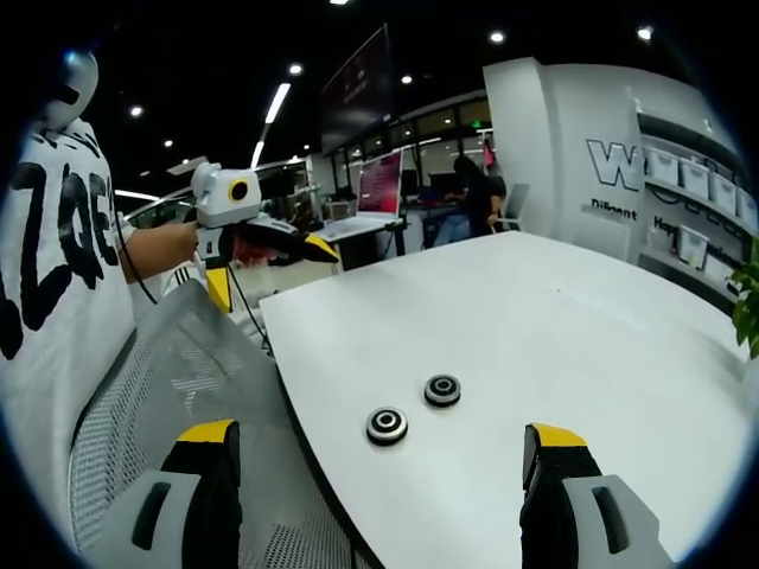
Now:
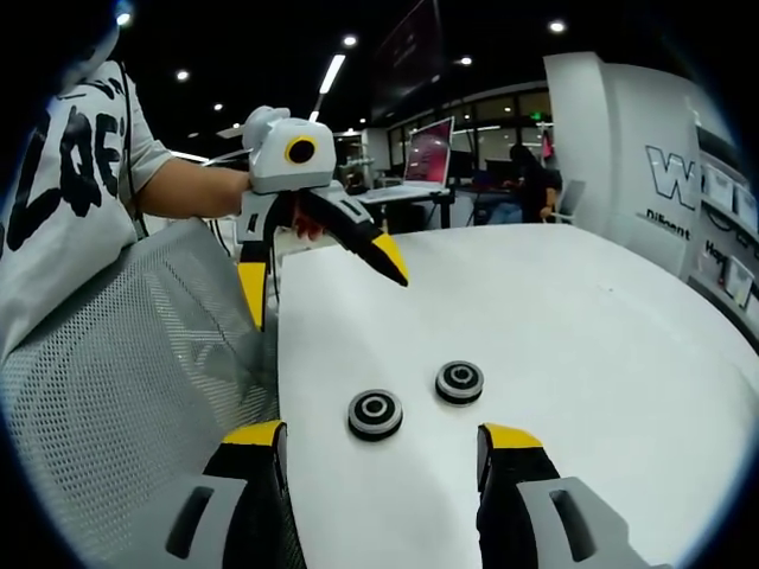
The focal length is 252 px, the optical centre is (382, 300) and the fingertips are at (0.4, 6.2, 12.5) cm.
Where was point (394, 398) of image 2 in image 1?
[399, 412]
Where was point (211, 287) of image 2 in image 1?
[216, 343]
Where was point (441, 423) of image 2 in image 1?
[436, 424]
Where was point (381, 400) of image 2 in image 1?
[390, 414]
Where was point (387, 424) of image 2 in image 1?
[398, 431]
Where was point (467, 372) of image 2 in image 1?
[448, 383]
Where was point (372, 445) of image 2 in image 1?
[389, 449]
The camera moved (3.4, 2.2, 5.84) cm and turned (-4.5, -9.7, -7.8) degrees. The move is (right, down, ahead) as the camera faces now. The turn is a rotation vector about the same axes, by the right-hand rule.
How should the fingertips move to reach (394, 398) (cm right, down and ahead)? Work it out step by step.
Match in image 1: (399, 412)
Lens distortion: small
With the camera's turn undone = (399, 412) rotated by (4.5, 9.7, 7.8) degrees = (427, 395)
Parallax in x = 427 - 394 = 33 px
Pixels from centre = 427 - 382 = 45 px
Depth = (focal length * move right - pixels from centre * move ahead) / parallax = (252 * 3.4 - 45 * 5.84) / 33 = (856.8 - 262.8) / 33 = 594 / 33 = 18.0 cm
Right of the camera ≈ 0.9 cm
Down from the camera ≈ 7.4 cm
From the fingertips = (right, down, depth) - fingertips = (0.9, 7.4, 18.0) - (0.4, 6.2, 12.5) = (0.5, 1.2, 5.5) cm
Is that point where the fingertips would close? no
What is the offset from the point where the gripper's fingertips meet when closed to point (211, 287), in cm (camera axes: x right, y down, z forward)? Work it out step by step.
Match in image 1: (216, 343)
Lens distortion: large, but it mostly cancels out here
With the camera's turn undone = (216, 343) rotated by (4.5, 9.7, 7.8) degrees = (270, 302)
Parallax in x = 270 - 211 = 59 px
Pixels from centre = 270 - 382 = -112 px
Depth = (focal length * move right - pixels from centre * move ahead) / parallax = (252 * 3.4 - (-112) * 5.84) / 59 = (856.8 - (-654.08)) / 59 = 1510.88 / 59 = 25.6 cm
Right of the camera ≈ -20.8 cm
Down from the camera ≈ -1.6 cm
From the fingertips = (right, down, depth) - fingertips = (-20.8, -1.6, 25.6) - (0.4, 6.2, 12.5) = (-21.2, -7.8, 13.1) cm
Is that point where the fingertips would close? no
